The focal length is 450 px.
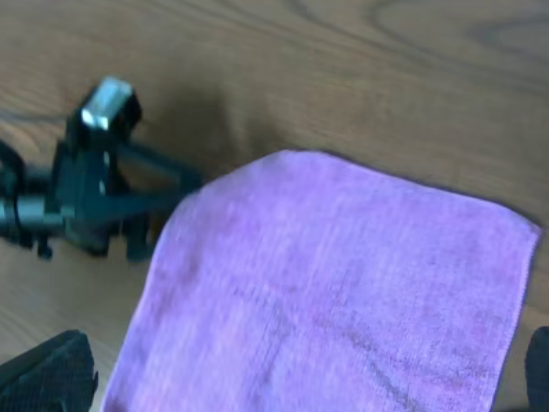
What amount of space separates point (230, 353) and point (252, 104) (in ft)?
0.77

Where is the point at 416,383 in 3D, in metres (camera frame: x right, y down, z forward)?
(0.108, 0.134, 0.333)

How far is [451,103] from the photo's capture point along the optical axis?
0.39 meters

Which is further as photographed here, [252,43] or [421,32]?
[252,43]

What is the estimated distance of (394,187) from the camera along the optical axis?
382 millimetres

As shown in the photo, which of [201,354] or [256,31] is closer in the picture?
[201,354]

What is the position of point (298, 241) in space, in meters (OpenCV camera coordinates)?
(0.021, 0.031, 0.392)

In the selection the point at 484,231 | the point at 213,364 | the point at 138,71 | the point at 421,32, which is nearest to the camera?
the point at 484,231

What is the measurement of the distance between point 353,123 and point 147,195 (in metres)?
0.20

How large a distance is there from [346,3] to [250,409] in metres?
0.39

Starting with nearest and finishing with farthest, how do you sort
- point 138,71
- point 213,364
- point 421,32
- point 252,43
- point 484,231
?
point 484,231, point 213,364, point 421,32, point 252,43, point 138,71

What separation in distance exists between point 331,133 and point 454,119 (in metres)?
0.11

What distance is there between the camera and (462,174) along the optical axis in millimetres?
371

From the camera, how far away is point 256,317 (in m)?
0.38

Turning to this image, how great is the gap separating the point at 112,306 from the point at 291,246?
179 millimetres

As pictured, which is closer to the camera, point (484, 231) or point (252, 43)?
point (484, 231)

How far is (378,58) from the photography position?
1.383 feet

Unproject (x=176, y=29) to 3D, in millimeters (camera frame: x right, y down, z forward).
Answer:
(-108, -195, 499)

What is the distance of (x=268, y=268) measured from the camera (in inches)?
15.45

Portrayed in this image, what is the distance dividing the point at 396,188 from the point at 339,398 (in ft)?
0.58

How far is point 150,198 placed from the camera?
0.31 m

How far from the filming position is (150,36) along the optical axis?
50.6 cm

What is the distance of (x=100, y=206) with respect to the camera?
29.1cm
